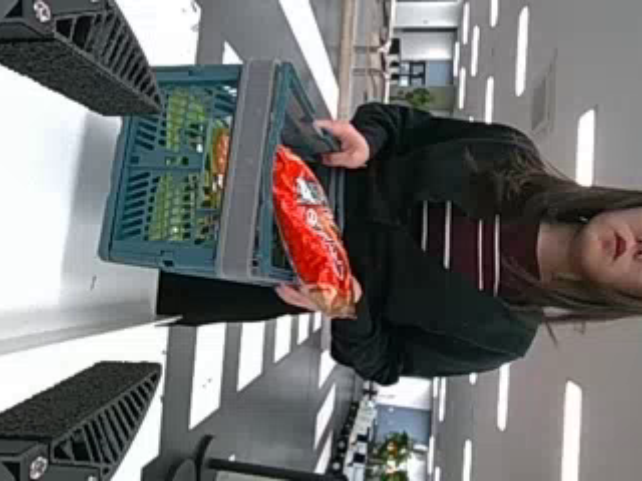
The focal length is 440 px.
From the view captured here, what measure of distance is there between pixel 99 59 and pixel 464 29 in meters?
11.02

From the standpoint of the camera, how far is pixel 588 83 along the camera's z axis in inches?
157.46

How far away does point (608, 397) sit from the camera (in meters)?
3.21

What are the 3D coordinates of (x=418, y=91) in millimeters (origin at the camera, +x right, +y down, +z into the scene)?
(2142, -3297, 9527)

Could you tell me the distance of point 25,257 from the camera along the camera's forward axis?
416 mm

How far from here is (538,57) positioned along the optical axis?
18.497 ft

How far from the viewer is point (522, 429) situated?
5150 mm

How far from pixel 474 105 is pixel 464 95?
47.1 centimetres

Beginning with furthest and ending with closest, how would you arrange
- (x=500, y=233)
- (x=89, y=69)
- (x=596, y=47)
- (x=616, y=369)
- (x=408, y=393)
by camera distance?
(x=408, y=393)
(x=596, y=47)
(x=616, y=369)
(x=500, y=233)
(x=89, y=69)

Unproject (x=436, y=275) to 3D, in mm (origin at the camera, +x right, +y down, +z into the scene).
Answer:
(182, 55, 685)

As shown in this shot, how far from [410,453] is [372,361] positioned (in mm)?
10048

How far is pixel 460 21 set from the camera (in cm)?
950.3

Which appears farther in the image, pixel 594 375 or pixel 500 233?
pixel 594 375

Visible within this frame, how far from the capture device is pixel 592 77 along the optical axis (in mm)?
3948

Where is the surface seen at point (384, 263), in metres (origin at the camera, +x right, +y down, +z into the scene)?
(0.104, 0.038, 0.714)

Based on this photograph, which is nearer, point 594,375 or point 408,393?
point 594,375

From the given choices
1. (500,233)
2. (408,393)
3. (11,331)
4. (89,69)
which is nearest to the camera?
(89,69)

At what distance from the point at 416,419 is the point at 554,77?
25.235 ft

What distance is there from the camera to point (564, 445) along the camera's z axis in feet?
12.62

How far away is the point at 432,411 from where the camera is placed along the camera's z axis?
1001.1 cm

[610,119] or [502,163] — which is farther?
[610,119]

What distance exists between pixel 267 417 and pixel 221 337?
61.69 inches

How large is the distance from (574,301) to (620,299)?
5.7 cm
